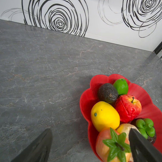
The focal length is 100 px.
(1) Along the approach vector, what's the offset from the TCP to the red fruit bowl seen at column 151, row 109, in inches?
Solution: 6
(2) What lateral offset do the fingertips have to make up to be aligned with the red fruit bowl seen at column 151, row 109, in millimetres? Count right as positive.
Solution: +194
